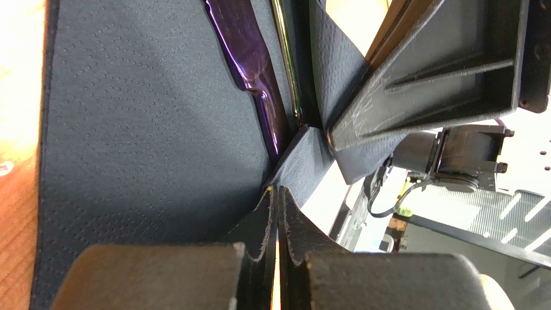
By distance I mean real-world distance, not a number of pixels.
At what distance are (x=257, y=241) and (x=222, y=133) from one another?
0.05 meters

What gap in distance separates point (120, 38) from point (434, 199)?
4750 millimetres

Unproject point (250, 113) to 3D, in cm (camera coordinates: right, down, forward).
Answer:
(-1.3, -1.9, 12.1)

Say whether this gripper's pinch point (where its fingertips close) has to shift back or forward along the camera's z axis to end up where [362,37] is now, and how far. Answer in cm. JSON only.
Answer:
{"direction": "forward", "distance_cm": 7.5}

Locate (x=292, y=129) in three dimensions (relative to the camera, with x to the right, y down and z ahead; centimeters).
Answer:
(0.7, -1.5, 15.3)

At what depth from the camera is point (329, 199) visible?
0.877ft

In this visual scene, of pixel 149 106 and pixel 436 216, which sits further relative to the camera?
pixel 436 216

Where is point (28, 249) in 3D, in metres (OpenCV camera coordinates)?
(-0.056, 0.021, 0.062)

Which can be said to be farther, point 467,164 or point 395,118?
point 467,164

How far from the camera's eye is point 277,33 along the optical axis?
4.77 inches

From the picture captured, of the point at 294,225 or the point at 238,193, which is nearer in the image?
the point at 294,225

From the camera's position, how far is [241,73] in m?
0.10

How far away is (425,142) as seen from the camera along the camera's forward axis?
39.8 cm

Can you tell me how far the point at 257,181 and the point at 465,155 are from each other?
0.33 metres

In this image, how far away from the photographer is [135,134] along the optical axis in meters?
0.08

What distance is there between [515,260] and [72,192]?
203.68 inches

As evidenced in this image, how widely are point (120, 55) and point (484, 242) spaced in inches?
190.84

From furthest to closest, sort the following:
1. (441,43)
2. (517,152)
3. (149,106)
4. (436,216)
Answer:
(436,216) > (517,152) > (441,43) > (149,106)

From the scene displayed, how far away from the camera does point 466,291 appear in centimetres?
3.0

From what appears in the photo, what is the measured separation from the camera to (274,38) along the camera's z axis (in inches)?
4.73

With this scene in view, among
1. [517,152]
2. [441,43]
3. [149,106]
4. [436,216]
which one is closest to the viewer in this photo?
[149,106]

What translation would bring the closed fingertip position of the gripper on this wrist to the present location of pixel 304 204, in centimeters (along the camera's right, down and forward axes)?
(1.9, 1.4, 4.9)

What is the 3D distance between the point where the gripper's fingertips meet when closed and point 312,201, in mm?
81

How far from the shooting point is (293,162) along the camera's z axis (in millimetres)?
153

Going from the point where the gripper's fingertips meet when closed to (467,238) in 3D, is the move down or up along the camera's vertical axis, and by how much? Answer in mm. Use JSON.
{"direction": "down", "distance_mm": 1107}

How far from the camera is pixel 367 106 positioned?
5.22 inches

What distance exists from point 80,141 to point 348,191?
0.30m
